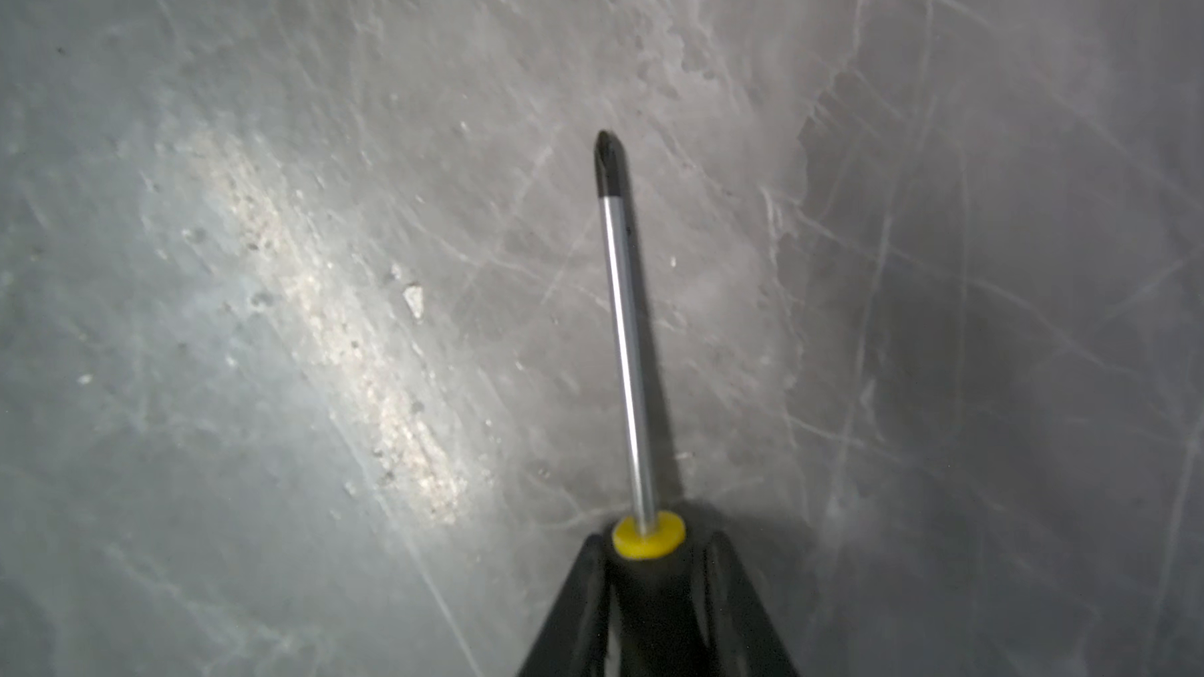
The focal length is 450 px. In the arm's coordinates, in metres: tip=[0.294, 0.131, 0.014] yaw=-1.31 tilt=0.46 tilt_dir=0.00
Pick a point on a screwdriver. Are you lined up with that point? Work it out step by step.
Screwdriver: pixel (629, 340)
Going straight down, the gripper lands at: (639, 555)
Gap right in the picture ≈ -0.001 m
Gap up in the picture ≈ 0.042 m
Picture right, in the arm's axes = (cos(yaw), sin(yaw)) = (cos(-1.31), sin(-1.31)) = (0.258, -0.966)
Picture up, in the arm's axes = (-sin(yaw), cos(yaw)) = (0.966, 0.258)
Move = gap right × picture right + gap up × picture up = -0.001 × (0.258, -0.966) + 0.042 × (0.966, 0.258) = (0.040, 0.012) m
Goal = tip + move = (0.294, 0.131) + (0.040, 0.012) = (0.334, 0.143) m
Length of the move = √(0.040² + 0.012²) = 0.042 m
Lined up (within 0.02 m)? 0.042 ≥ 0.02, so no
